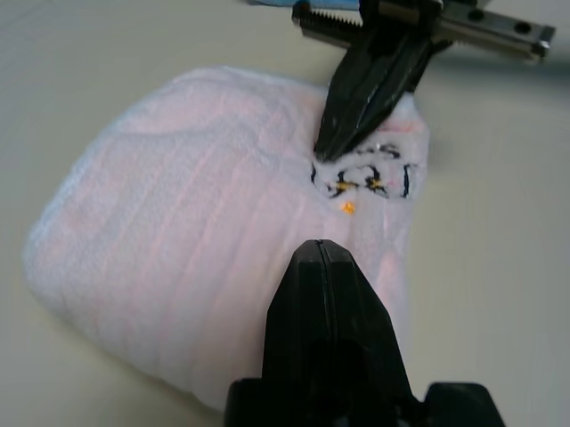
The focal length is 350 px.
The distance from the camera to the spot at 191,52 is 31cm.
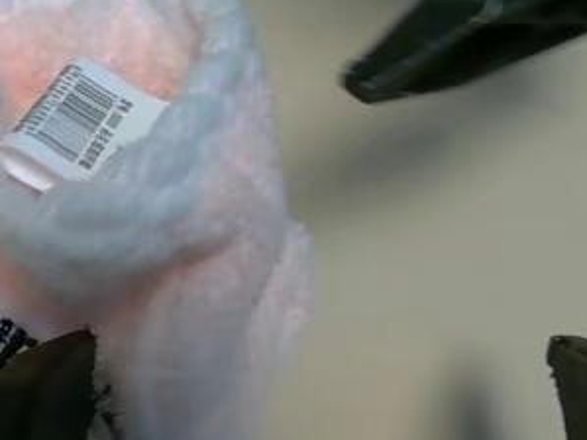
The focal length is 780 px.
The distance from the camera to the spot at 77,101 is 12cm.
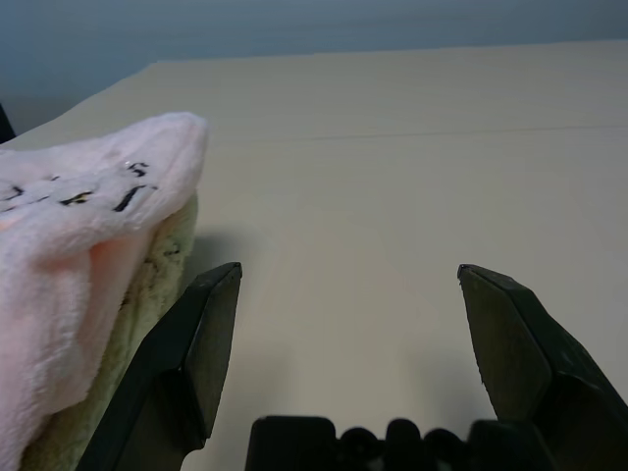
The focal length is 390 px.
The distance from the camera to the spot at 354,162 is 34cm.
